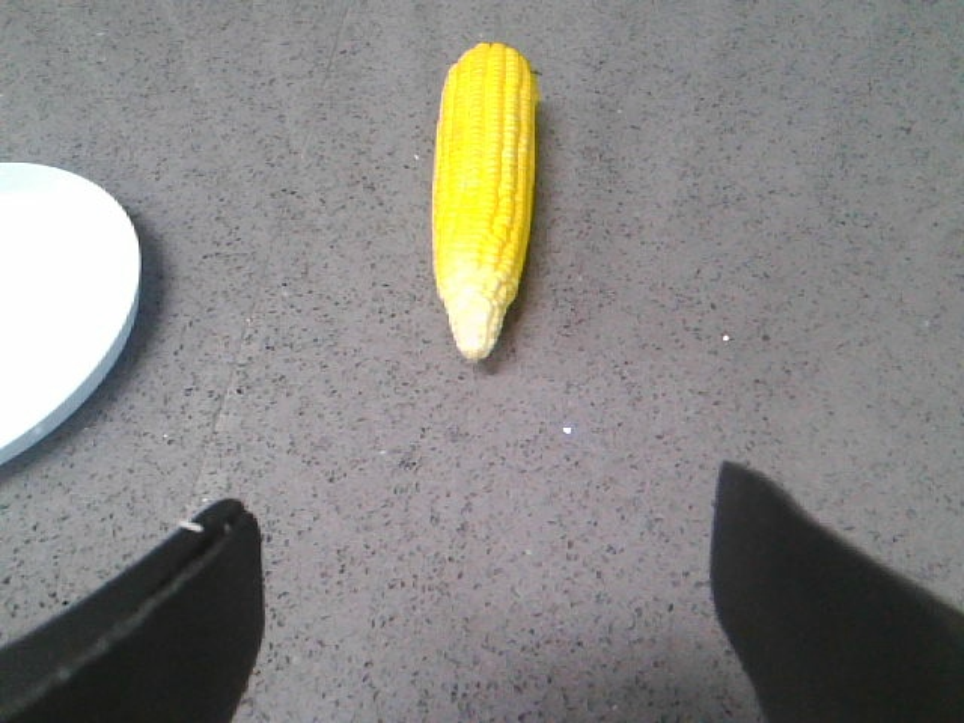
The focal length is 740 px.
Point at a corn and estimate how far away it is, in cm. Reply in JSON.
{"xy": [484, 184], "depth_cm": 33.3}
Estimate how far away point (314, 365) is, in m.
0.33
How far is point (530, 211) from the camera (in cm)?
38.3
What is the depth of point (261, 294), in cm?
35.5
